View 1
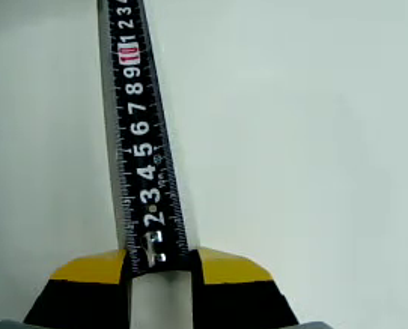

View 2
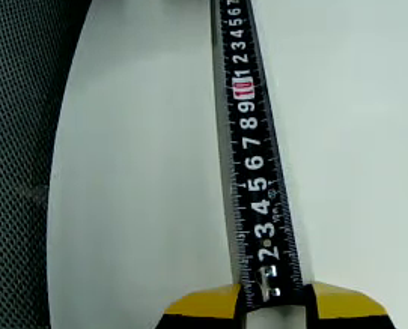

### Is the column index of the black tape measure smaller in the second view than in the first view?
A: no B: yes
A

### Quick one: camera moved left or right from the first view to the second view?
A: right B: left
B

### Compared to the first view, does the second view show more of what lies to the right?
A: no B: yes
A

